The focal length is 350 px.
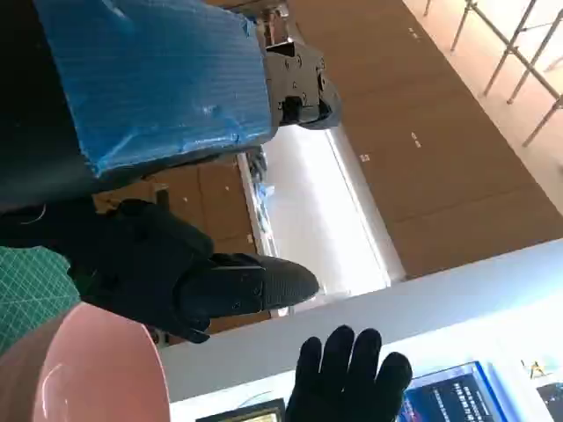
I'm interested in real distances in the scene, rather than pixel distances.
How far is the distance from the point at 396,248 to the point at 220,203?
106.6 centimetres

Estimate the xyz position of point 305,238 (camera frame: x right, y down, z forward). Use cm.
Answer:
(16.3, 16.4, 222.4)

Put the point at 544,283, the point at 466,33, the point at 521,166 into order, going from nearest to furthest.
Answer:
the point at 544,283 < the point at 521,166 < the point at 466,33

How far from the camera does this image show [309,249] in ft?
7.163

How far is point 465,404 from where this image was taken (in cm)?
92.2

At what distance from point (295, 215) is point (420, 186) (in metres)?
0.805

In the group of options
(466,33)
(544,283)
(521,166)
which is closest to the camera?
(544,283)

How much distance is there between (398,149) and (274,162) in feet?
2.897

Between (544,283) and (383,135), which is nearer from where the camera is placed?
(544,283)

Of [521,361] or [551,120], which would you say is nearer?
[521,361]

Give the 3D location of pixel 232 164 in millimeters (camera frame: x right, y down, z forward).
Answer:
(-314, -319, 2278)

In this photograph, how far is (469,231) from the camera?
1.767m

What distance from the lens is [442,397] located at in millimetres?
942

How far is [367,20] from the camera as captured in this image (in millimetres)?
2716

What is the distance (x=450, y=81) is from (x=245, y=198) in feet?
5.154

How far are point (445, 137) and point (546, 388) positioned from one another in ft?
5.002

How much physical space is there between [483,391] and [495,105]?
225.9 cm

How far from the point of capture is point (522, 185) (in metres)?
1.844

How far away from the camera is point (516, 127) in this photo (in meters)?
2.378

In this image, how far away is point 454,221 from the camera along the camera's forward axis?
1810mm

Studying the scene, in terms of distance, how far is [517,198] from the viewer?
5.941 ft

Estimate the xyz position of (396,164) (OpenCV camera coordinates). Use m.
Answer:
(0.687, -0.287, 2.041)

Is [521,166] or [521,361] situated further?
[521,166]
